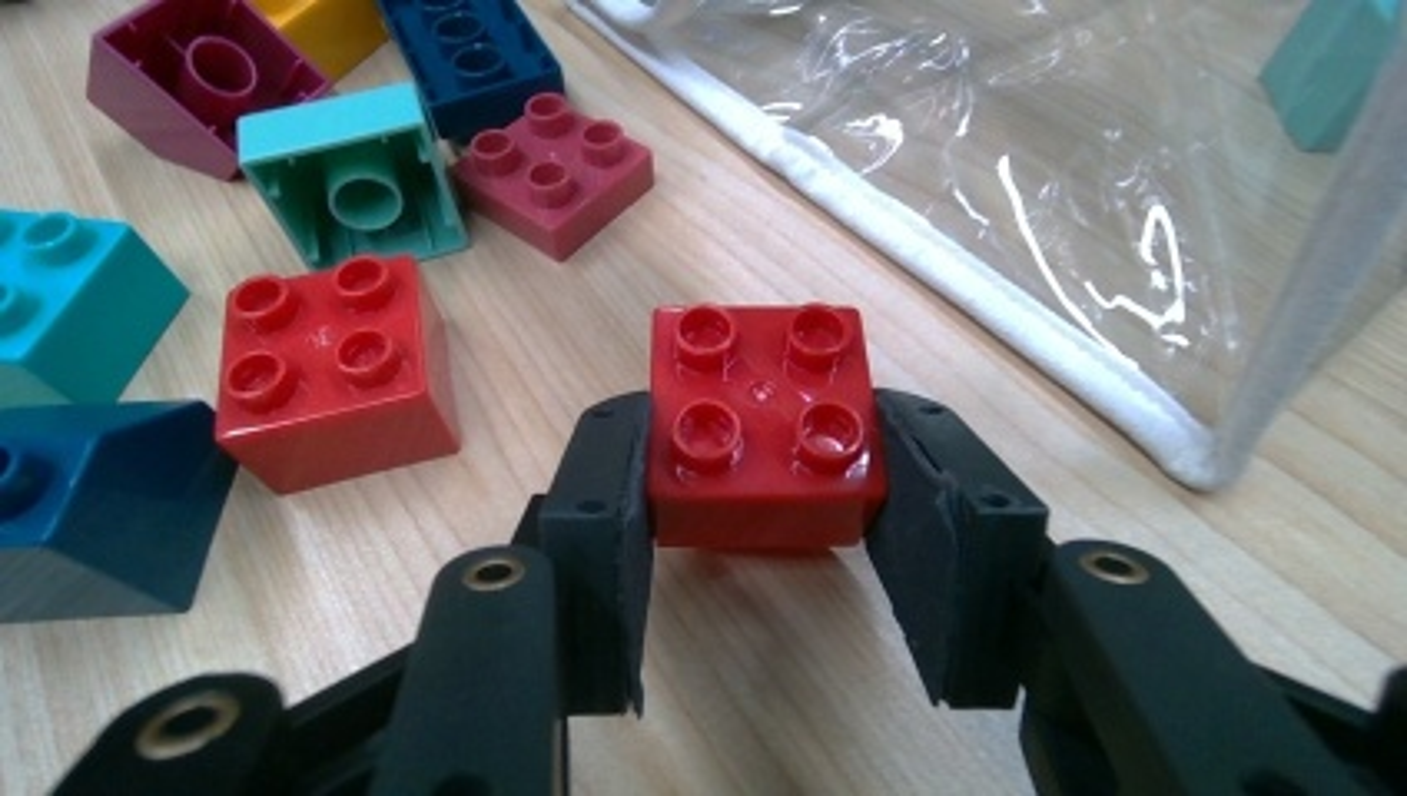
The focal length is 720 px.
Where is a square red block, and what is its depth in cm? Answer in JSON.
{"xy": [764, 426], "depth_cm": 8.7}
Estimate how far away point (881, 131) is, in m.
0.173
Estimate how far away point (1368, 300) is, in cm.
14.6
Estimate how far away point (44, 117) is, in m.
0.177
